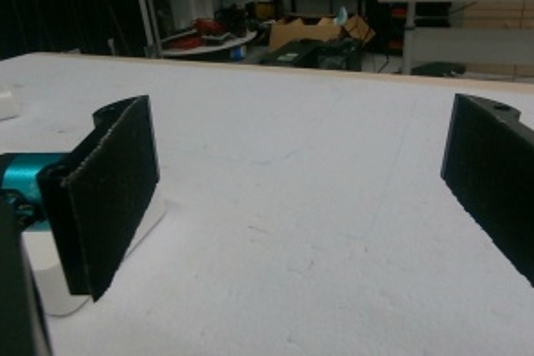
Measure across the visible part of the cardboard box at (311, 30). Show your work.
Physical size ≈ 68.1 cm
Endpoints: (270, 34), (365, 25)
Size in the image = √((365 − 270)² + (34 − 25)²) = 95 px
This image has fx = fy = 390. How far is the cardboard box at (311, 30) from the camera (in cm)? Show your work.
Distance from the camera = focal length × physical size ÷ size in the image = 390 × 68.1 ÷ 95 = 279.6 cm
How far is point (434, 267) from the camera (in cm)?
19.1
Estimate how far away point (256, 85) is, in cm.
44.6
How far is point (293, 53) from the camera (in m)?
1.838
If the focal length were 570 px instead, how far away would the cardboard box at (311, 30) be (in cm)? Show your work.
Distance from the camera = focal length × physical size ÷ size in the image = 570 × 68.1 ÷ 95 = 408.6 cm
